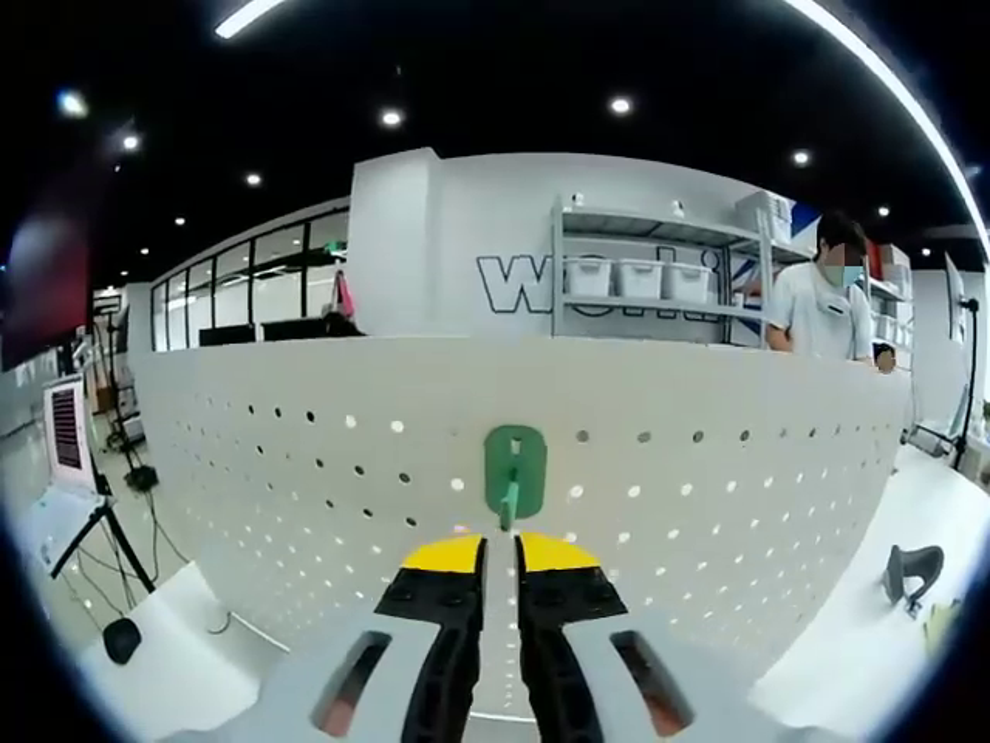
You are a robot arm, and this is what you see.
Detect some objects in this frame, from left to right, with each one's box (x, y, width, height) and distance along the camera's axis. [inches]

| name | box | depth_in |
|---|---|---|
| white perforated board | [135, 339, 773, 378] | 4.8 |
| black monitor | [263, 317, 65, 25] | 114.2 |
| green plastic hook | [484, 426, 64, 106] | 5.2 |
| gray metal shelf | [562, 207, 249, 56] | 76.4 |
| white storage bin | [565, 257, 48, 40] | 73.6 |
| white storage bin | [617, 259, 47, 41] | 71.0 |
| white storage bin | [662, 263, 51, 40] | 68.5 |

